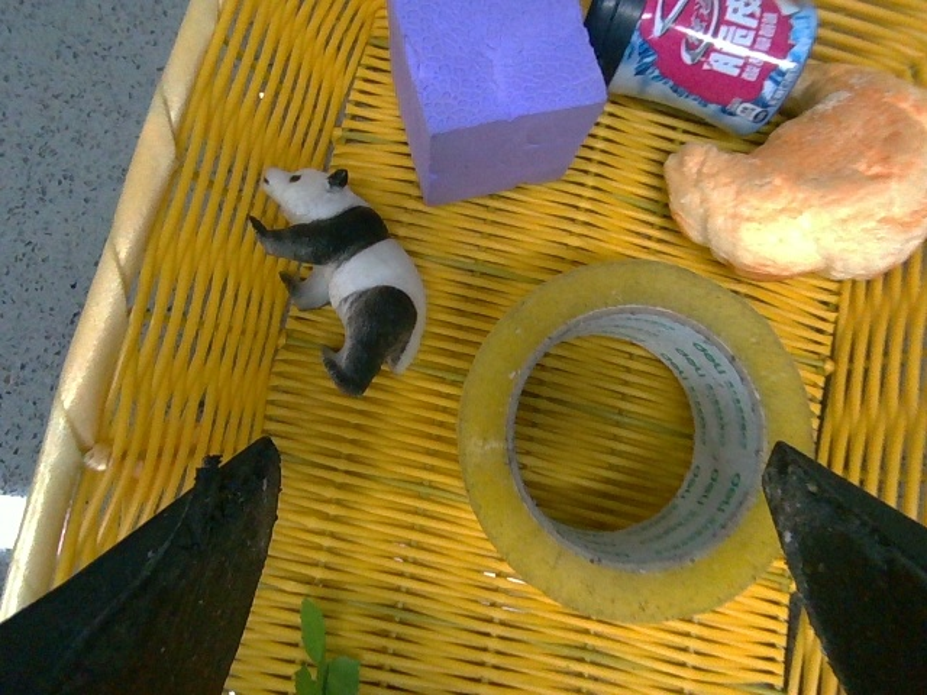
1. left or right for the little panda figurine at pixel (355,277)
Left
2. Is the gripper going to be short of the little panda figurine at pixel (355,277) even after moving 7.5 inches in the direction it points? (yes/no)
No
